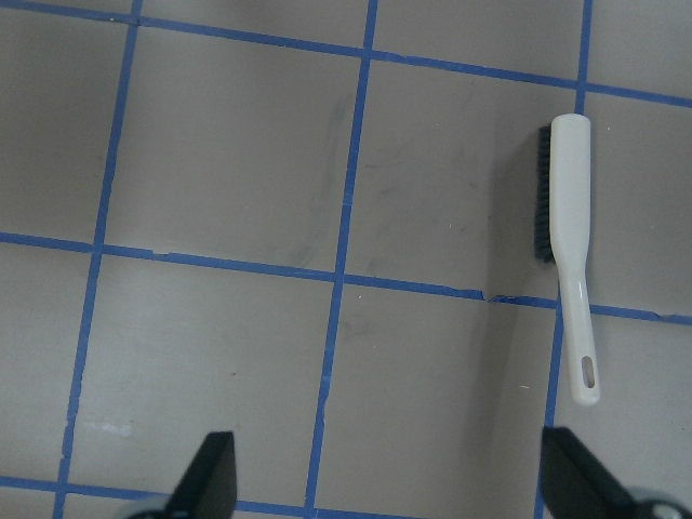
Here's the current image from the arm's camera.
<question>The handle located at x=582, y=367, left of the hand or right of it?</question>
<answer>Right.</answer>
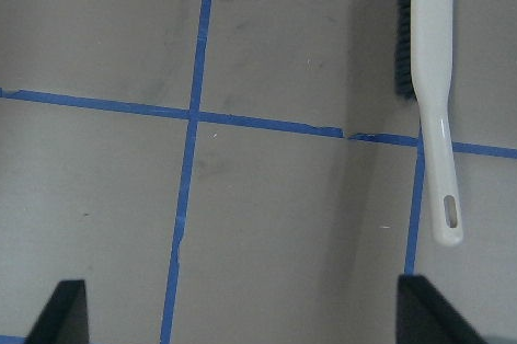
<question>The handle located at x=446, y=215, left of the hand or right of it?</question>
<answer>Right.</answer>
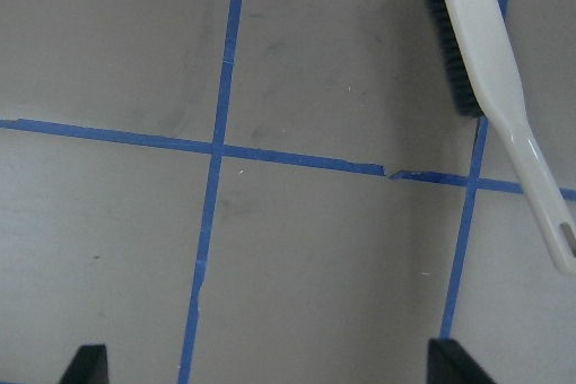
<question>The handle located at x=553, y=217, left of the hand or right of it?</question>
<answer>Right.</answer>
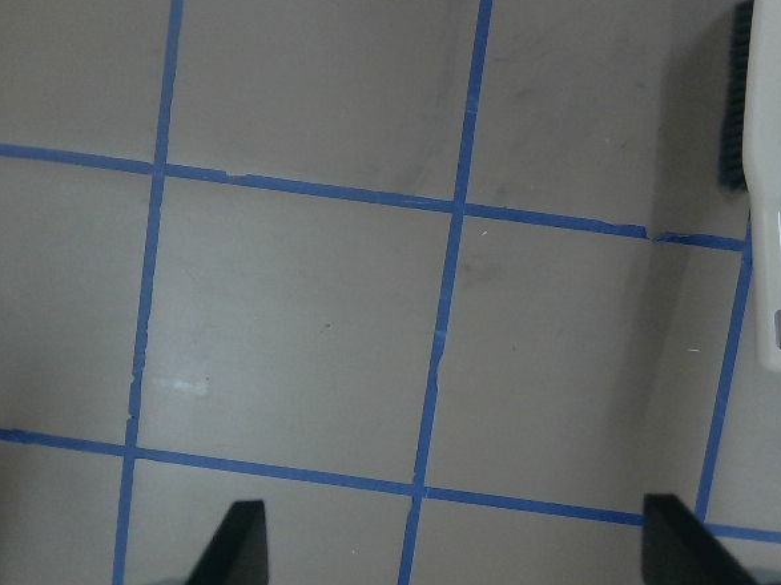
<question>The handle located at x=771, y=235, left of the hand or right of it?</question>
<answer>Right.</answer>
